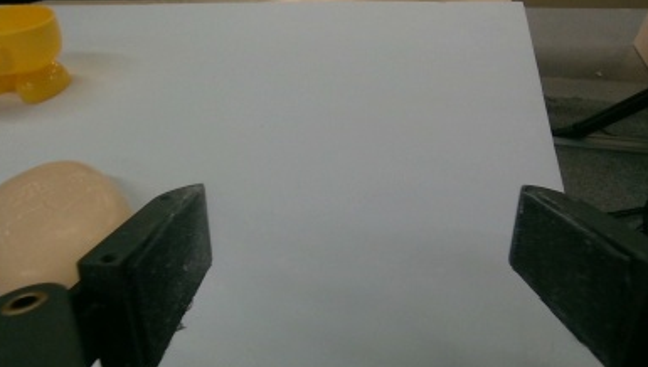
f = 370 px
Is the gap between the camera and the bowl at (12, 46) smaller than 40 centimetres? Yes
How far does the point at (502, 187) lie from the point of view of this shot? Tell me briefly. Around 16.6 centimetres.
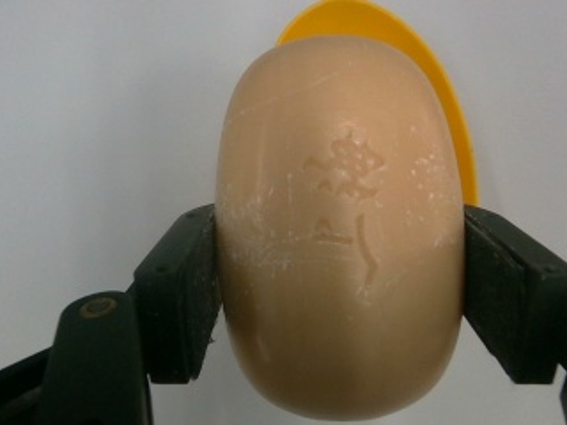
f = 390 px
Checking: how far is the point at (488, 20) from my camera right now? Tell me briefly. Approximately 19.6 centimetres.
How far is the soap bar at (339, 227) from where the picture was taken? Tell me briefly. That's 6.7 centimetres.
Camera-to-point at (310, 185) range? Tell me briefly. 6.8 centimetres from the camera.
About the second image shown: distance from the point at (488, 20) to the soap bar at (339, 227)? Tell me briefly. 19.3 centimetres
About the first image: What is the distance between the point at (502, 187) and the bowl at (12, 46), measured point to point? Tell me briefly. They're about 33.9 centimetres apart.
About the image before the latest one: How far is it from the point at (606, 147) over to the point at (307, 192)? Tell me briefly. Best guess: 118.0 centimetres.
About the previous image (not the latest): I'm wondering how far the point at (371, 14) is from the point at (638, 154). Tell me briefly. Somewhere around 104.2 centimetres.
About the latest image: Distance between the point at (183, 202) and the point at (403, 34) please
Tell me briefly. It's about 14.0 centimetres.
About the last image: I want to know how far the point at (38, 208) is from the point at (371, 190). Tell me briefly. 18.7 centimetres or so.
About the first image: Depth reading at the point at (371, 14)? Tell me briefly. It's 36.7 centimetres away.
